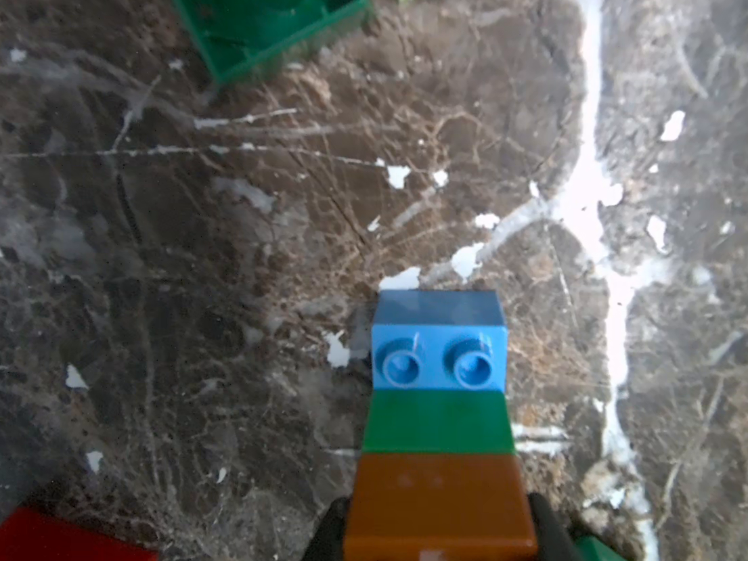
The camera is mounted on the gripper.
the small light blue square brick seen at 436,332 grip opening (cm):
3.1
